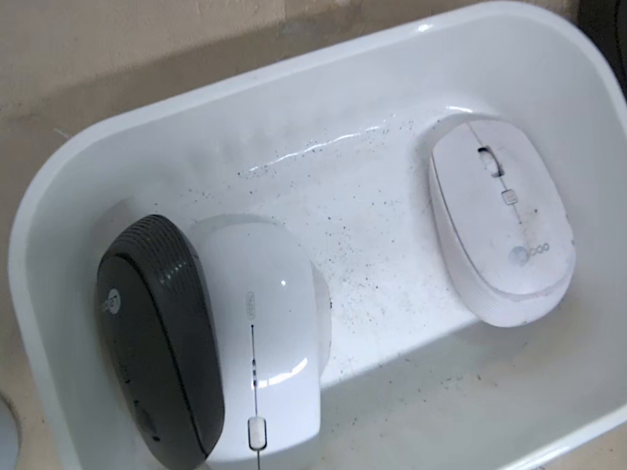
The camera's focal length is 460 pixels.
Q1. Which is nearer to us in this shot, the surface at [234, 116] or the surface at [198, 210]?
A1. surface at [234, 116]

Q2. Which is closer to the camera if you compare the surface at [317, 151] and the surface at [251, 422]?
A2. surface at [251, 422]

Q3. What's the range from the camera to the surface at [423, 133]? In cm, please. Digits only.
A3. 24.0

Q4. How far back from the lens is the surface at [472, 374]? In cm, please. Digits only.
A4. 23.0

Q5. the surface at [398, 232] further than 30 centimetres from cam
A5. No.

